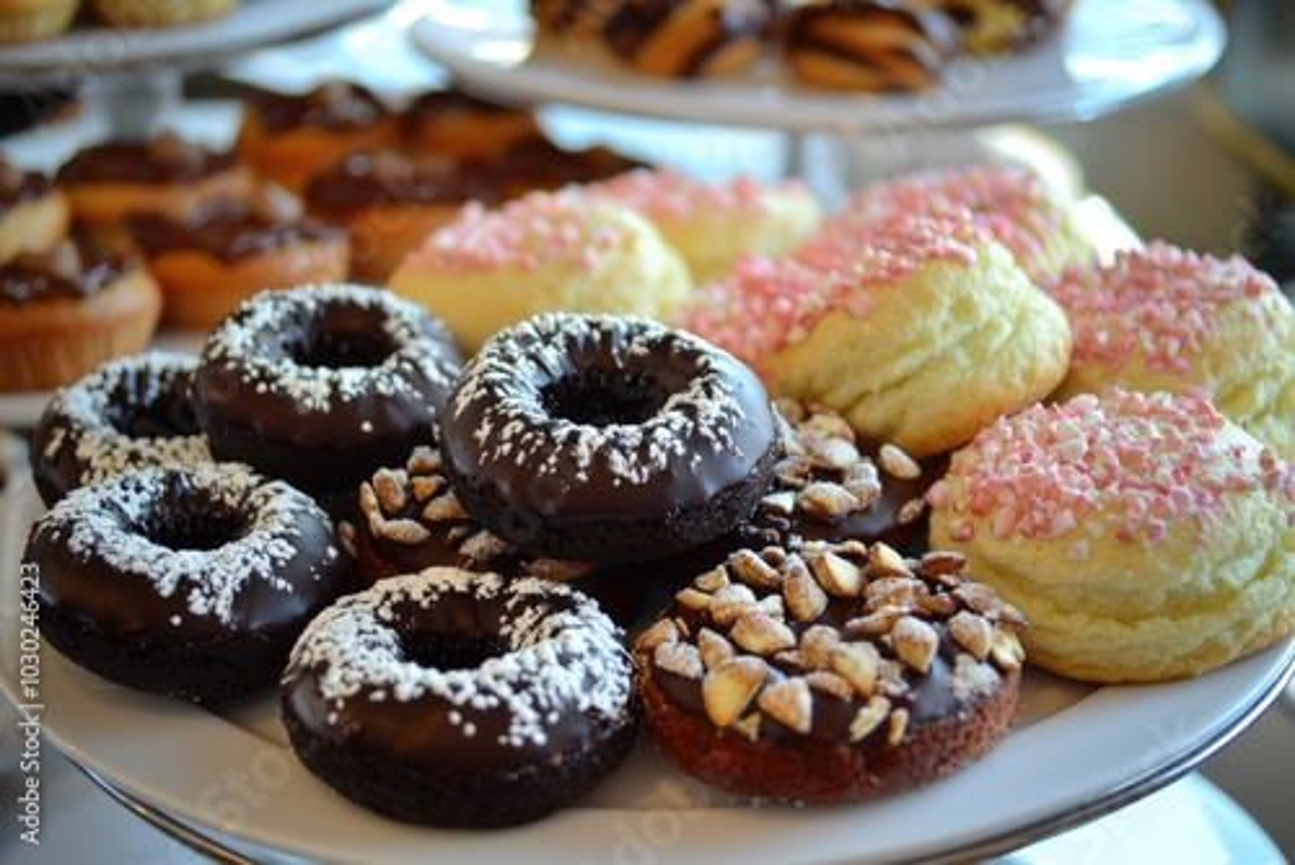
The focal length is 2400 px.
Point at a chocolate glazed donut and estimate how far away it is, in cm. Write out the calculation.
Pixel: (607, 438)
Opposite edges: (441, 428), (775, 446)
Apparent span = sqrt((775 - 441)**2 + (446 - 428)**2) = 334 px
Real span ~ 7.6 cm
Depth = focal length * real span / apparent span = 2400 * 7.6 / 334 = 54.6 cm
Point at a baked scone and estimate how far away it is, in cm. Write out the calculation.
Pixel: (894, 332)
Opposite edges: (687, 312), (1065, 348)
Apparent span = sqrt((1065 - 687)**2 + (348 - 312)**2) = 380 px
Real span ~ 9.6 cm
Depth = focal length * real span / apparent span = 2400 * 9.6 / 380 = 60.6 cm
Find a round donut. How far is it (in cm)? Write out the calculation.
Pixel: (832, 672)
Opposite edges: (641, 682), (1019, 661)
Apparent span = sqrt((1019 - 641)**2 + (682 - 661)**2) = 379 px
Real span ~ 8.2 cm
Depth = focal length * real span / apparent span = 2400 * 8.2 / 379 = 51.9 cm
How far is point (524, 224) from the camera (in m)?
0.70
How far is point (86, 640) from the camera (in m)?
0.54
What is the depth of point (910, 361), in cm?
60.4
